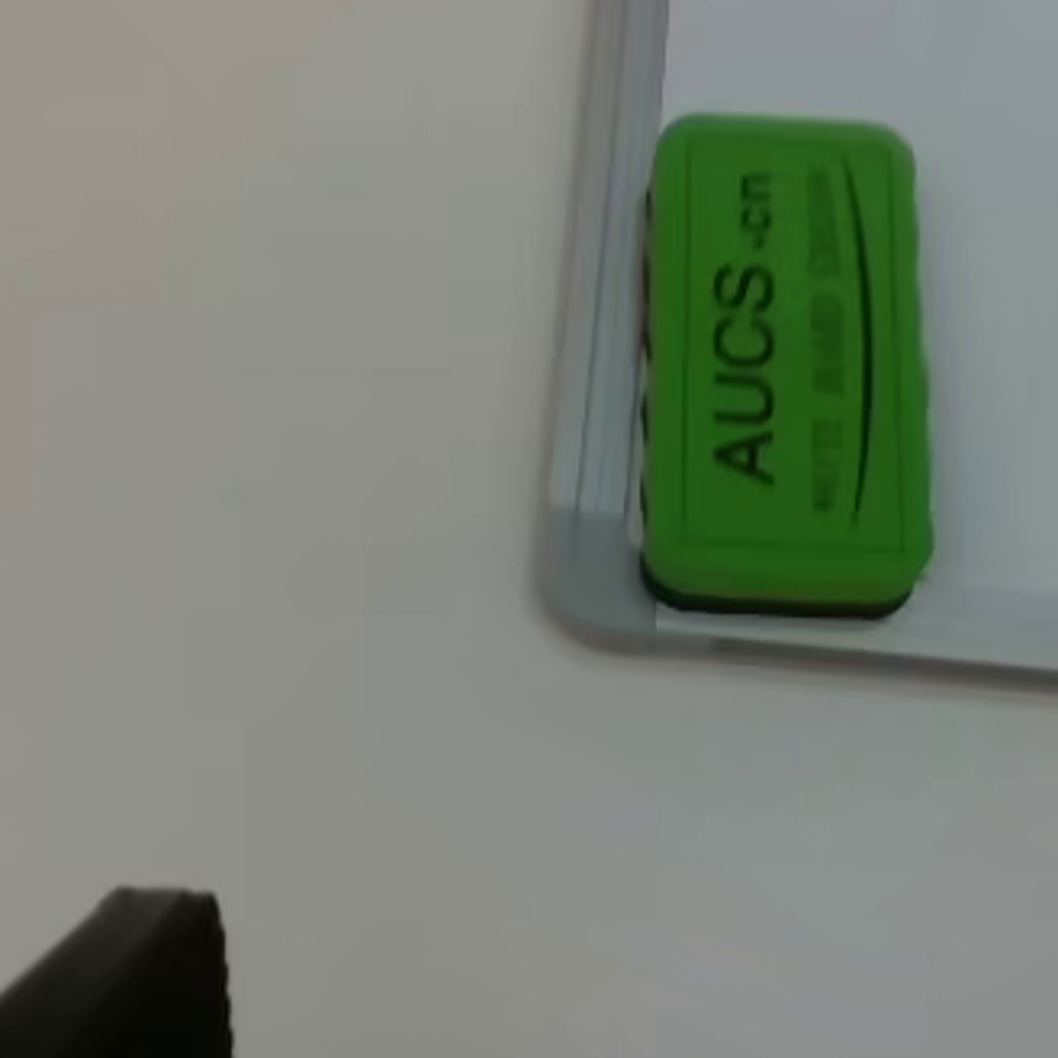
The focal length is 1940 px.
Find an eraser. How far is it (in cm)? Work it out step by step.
Pixel: (783, 377)
Edge pixels: (644, 366), (924, 366)
Size in pixels = 924 - 644 = 280 px
Physical size ≈ 5.9 cm
Distance = focal length × physical size / size in pixels = 1940 × 5.9 / 280 = 40.9 cm
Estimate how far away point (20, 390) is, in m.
0.417
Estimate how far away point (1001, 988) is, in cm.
38.4
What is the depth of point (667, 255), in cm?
41.3
